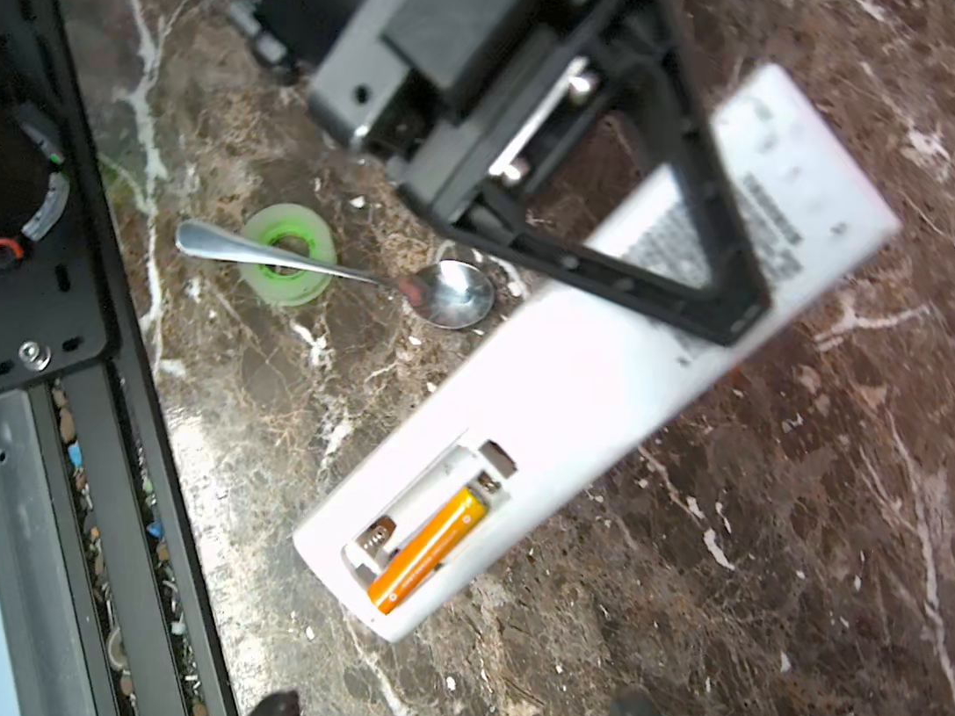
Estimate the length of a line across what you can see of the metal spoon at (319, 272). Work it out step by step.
Physical span ≈ 16.4 cm
Opposite edges: (179, 249), (493, 301)
Span in the image = sqrt((493 - 179)^2 + (301 - 249)^2) = 318 px
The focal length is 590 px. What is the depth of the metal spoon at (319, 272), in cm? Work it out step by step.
Depth = focal length * physical span / span in the image = 590 * 16.4 / 318 = 30.4 cm
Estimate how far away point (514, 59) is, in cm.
11.9
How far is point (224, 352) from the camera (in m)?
0.315
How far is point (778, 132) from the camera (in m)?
0.136
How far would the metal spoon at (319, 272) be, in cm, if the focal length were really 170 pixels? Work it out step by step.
Depth = focal length * physical span / span in the image = 170 * 16.4 / 318 = 8.8 cm
